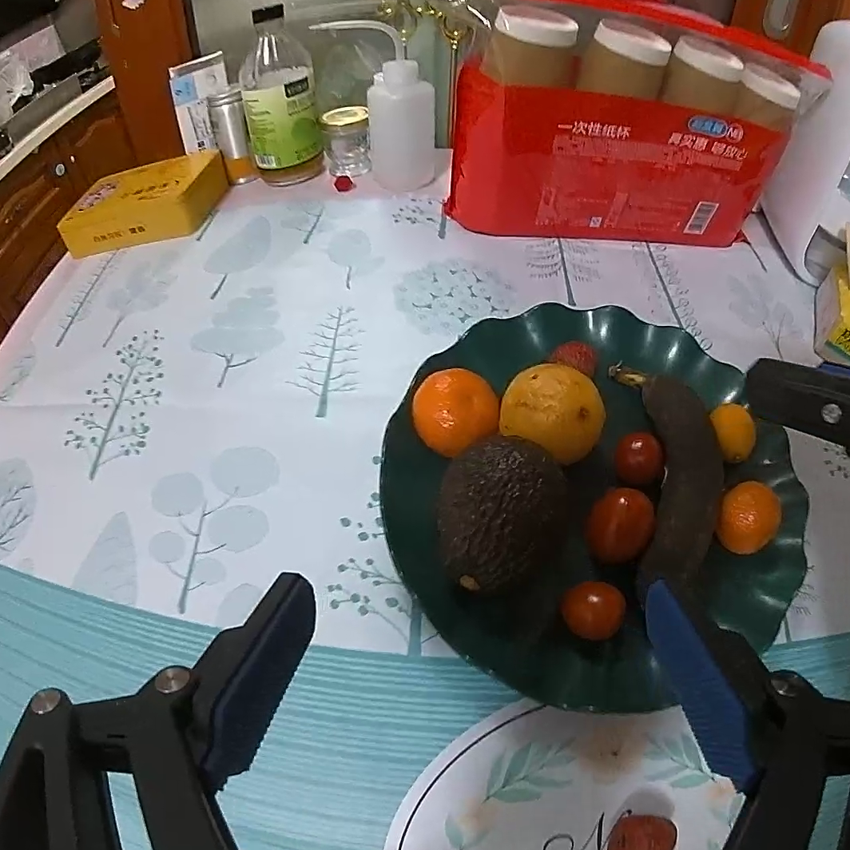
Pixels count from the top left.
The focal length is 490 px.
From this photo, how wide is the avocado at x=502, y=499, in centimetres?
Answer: 6 centimetres, roughly.
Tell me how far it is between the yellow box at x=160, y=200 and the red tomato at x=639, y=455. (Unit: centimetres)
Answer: I'd say 46 centimetres.
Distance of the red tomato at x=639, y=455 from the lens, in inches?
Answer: 10 inches from the camera.
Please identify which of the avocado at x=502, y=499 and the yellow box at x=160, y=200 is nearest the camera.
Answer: The avocado is closer to the camera.
